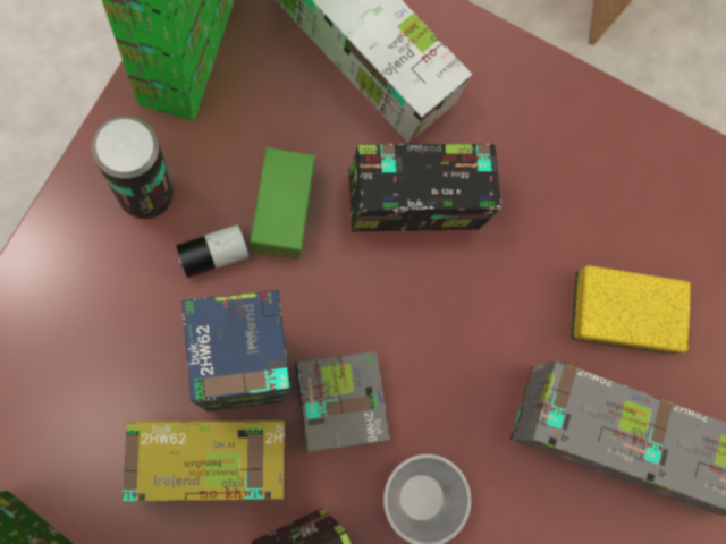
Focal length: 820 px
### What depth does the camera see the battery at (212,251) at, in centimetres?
76.0

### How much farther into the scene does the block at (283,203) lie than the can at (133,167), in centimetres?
10.5

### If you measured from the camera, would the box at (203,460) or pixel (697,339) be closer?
box at (203,460)

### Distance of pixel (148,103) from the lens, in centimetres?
80.1

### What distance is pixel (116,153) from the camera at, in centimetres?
66.3

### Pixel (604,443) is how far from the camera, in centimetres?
73.3

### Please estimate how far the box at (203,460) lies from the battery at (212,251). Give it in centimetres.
19.3

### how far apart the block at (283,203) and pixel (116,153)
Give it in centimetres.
16.6

